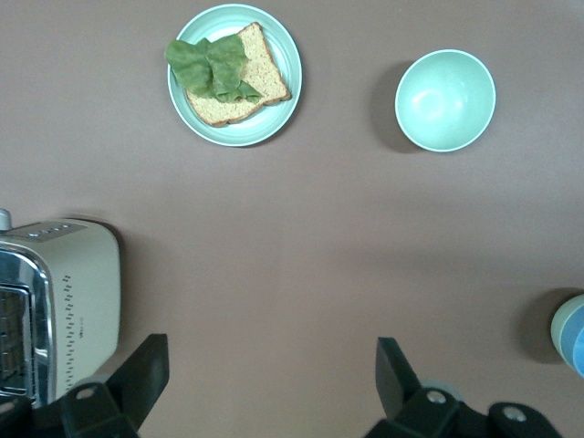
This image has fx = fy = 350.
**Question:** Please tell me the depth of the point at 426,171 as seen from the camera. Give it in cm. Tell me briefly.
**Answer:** Around 54.8 cm.

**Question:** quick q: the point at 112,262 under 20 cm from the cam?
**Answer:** nope

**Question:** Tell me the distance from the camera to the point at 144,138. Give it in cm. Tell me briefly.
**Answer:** Estimated at 56.2 cm.

